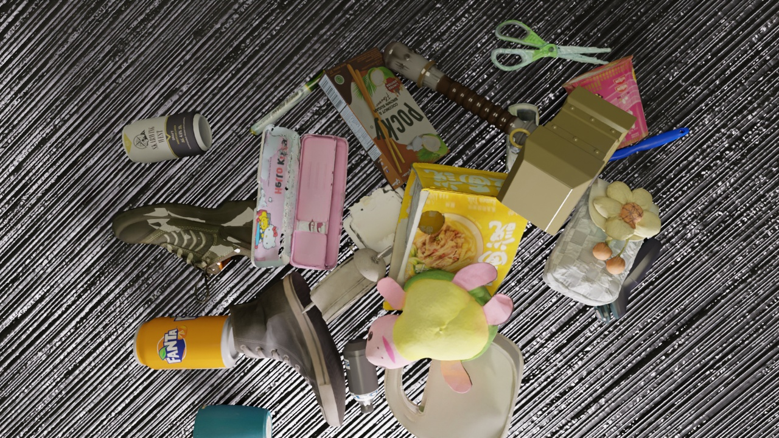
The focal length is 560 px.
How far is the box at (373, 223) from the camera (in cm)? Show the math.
Endpoints: (387, 185), (374, 250)
True span ≈ 9.8 cm
Span in the image = √((387 − 374)² + (250 − 185)²) = 66 px
Depth = focal length × true span ÷ span in the image = 560 × 9.8 ÷ 66 = 83.2 cm
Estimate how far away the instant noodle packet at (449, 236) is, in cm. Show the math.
Endpoints: (396, 221), (520, 238)
True span ≈ 17.5 cm
Span in the image = √((520 − 396)² + (238 − 221)²) = 125 px
Depth = focal length × true span ÷ span in the image = 560 × 17.5 ÷ 125 = 78.4 cm
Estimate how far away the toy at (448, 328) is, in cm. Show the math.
Endpoints: (373, 322), (504, 322)
True span ≈ 17.8 cm
Span in the image = 504 − 373 = 131 px
Depth = focal length × true span ÷ span in the image = 560 × 17.8 ÷ 131 = 76.1 cm
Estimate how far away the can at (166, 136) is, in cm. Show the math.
Endpoints: (123, 145), (211, 131)
True span ≈ 13.3 cm
Span in the image = √((211 − 123)² + (145 − 131)²) = 89 px
Depth = focal length × true span ÷ span in the image = 560 × 13.3 ÷ 89 = 83.7 cm
